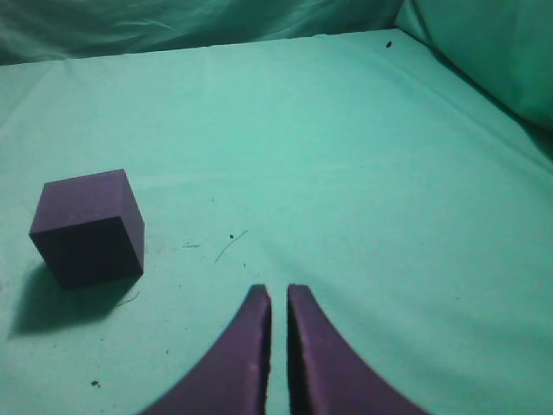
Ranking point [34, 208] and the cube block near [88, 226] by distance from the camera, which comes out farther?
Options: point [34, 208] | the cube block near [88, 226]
point [34, 208]
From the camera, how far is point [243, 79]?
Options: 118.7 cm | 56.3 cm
56.3 cm
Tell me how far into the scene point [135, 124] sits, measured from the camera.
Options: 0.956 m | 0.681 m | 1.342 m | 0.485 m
0.485 m
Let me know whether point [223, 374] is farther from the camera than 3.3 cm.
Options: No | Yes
Yes
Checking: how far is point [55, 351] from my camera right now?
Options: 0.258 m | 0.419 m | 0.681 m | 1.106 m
0.258 m
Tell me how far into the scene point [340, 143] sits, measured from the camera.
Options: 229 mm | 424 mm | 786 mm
424 mm
